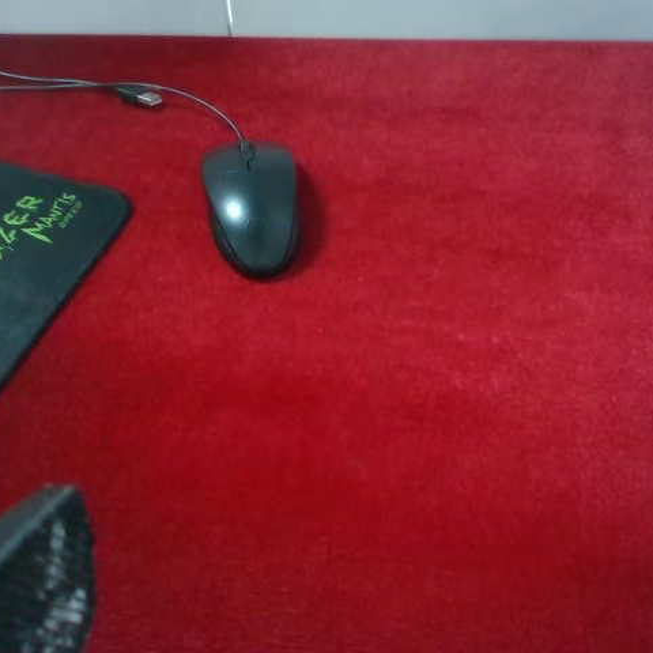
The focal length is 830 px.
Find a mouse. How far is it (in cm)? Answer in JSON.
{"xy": [250, 177], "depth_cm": 48.6}
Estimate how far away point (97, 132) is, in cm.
56.8
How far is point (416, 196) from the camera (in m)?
0.536
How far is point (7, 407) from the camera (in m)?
0.425
